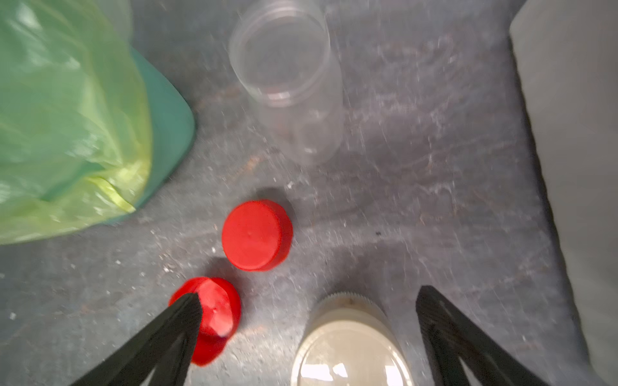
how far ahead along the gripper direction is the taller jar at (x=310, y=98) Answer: Close to 8.4 cm.
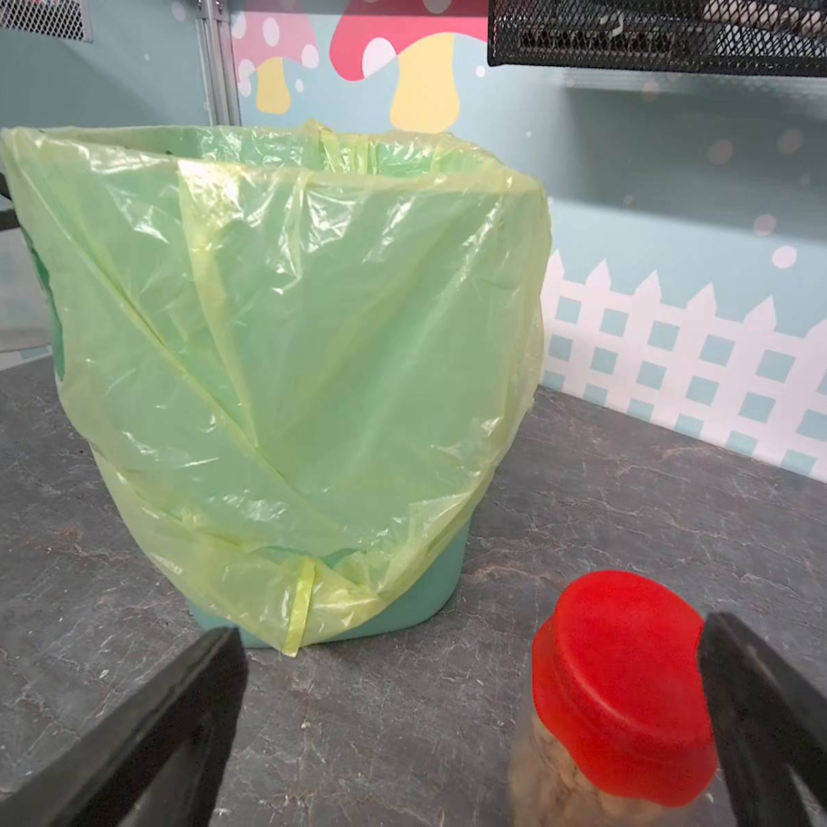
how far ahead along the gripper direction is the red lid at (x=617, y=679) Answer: Close to 4.1 cm.
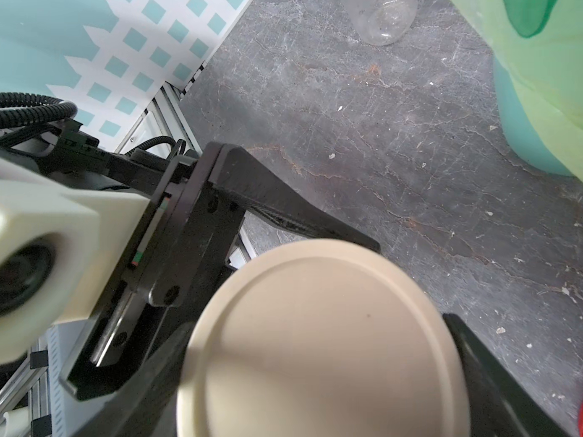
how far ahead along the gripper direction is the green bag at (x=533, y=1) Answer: Close to 4.5 cm.
